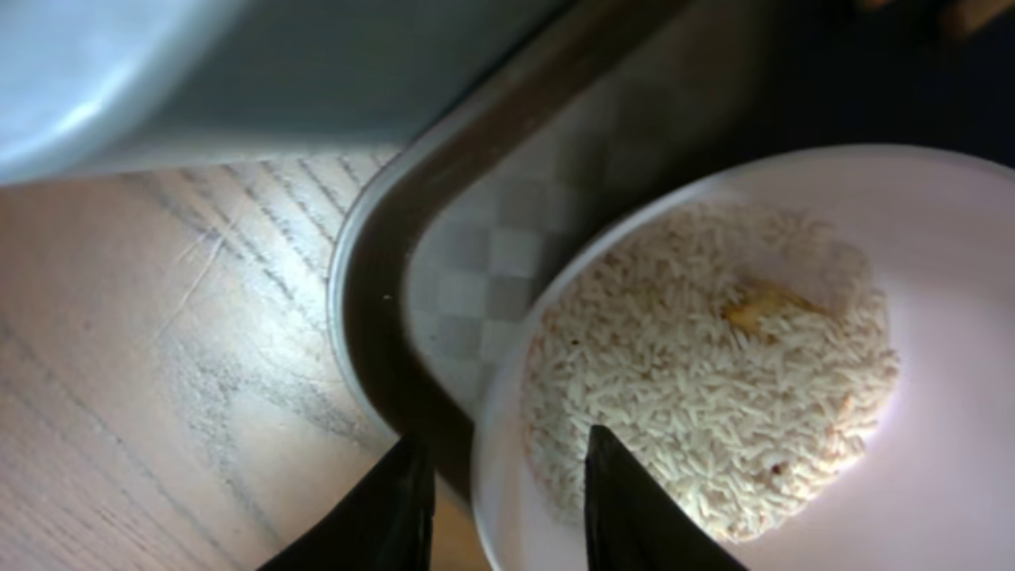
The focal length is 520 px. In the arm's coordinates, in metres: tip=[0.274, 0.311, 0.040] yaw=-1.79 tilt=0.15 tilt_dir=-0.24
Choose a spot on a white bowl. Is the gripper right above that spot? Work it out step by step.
White bowl: pixel (914, 513)
Going straight down, the gripper lands at: (502, 420)
Gap right in the picture ≈ 0.096 m
Gap up in the picture ≈ -0.024 m
Picture right, in the arm's axes = (cos(yaw), sin(yaw)) = (cos(-1.79), sin(-1.79)) = (-0.217, -0.976)
Picture up, in the arm's axes = (-sin(yaw), cos(yaw)) = (0.976, -0.217)
Move = gap right × picture right + gap up × picture up = 0.096 × (-0.217, -0.976) + (-0.024) × (0.976, -0.217) = (-0.044, -0.088) m
Target = tip + move = (0.274, 0.311) + (-0.044, -0.088) = (0.230, 0.223) m
Distance to move = √((-0.044)² + (-0.088)²) = 0.098 m
Lined up (within 0.02 m)? 0.098 ≥ 0.02, so no
